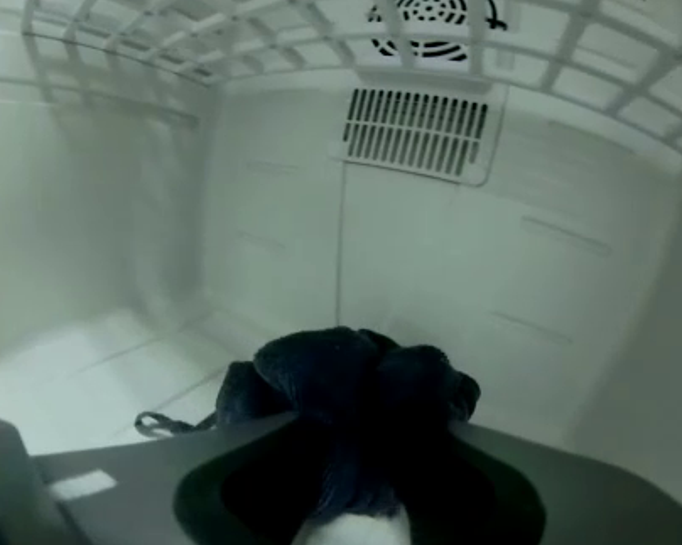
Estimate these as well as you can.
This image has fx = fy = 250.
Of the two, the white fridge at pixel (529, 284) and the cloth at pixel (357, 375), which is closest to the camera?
cloth
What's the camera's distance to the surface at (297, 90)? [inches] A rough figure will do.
7
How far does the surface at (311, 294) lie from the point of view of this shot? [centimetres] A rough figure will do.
19
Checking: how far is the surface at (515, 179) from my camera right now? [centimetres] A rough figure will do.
12
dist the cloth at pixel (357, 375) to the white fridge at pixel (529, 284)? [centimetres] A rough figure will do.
11
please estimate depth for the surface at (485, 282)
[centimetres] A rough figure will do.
14
